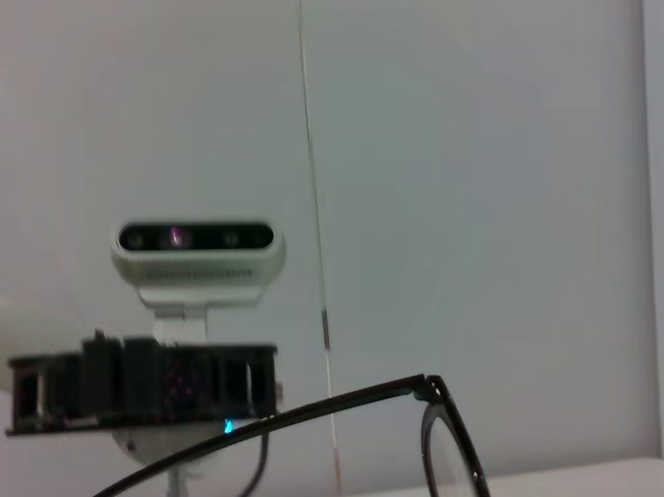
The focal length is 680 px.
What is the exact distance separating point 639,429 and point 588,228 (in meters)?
0.250

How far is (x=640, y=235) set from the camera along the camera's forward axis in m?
0.766

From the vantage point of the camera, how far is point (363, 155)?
724mm

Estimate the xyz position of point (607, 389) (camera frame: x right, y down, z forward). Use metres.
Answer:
(0.318, 0.164, 0.792)

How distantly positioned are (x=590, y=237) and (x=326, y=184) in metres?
0.302

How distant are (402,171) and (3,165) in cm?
40.0

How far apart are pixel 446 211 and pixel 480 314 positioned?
125mm

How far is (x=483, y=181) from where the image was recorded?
74.3cm

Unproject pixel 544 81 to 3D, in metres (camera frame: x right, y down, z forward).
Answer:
(0.228, -0.180, 0.737)

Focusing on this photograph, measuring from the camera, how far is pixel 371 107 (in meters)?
0.718

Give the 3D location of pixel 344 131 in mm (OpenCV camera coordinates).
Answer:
(13, -123, 718)

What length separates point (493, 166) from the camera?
0.742 m

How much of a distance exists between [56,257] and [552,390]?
56.1 centimetres

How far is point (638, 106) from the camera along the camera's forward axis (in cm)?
75.4

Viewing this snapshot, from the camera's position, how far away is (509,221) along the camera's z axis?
75.2 centimetres

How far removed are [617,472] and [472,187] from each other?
0.350m

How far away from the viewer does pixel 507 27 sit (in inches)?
28.61

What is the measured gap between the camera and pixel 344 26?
0.705 metres
